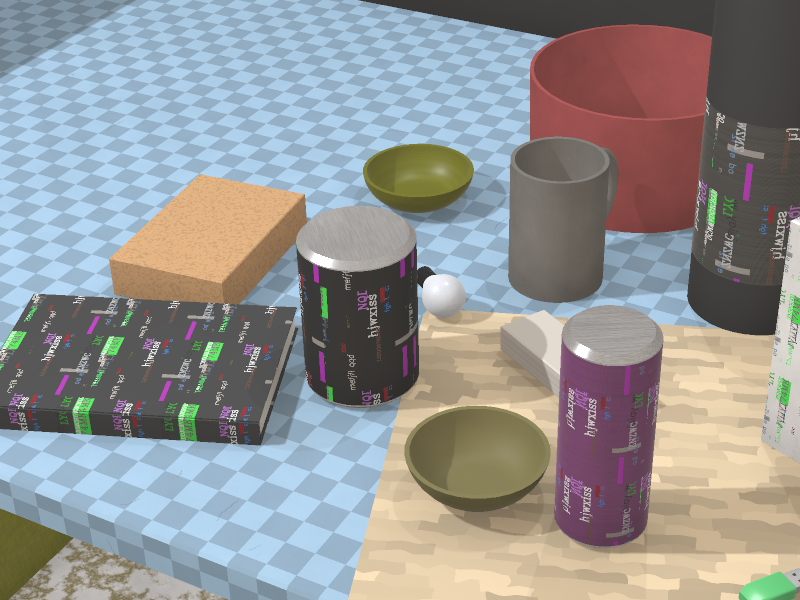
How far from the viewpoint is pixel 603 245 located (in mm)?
1060

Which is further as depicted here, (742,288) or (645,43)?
(645,43)

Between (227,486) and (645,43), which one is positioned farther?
(645,43)

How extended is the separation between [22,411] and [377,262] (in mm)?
243

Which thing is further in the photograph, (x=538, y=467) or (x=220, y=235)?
(x=220, y=235)

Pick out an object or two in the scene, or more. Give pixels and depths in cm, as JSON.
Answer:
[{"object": "mug", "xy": [559, 217], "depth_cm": 102.3}, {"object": "plug", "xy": [773, 587], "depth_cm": 81.3}]

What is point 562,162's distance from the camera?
42.20 inches

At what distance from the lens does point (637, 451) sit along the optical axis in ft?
2.67

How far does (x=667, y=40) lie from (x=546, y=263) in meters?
0.28

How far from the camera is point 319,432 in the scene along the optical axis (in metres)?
0.95

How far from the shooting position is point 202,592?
195.2 centimetres

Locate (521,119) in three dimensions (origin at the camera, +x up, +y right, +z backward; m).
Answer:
(0.154, 0.104, -1.297)

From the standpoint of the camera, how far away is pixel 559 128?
1.12 meters

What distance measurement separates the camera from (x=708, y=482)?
0.90m

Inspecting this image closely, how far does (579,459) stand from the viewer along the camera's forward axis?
0.82 m

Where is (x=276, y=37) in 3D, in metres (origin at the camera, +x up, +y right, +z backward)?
(0.251, -0.118, -1.453)

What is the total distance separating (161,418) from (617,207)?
0.39 meters

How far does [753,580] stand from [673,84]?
0.52 m
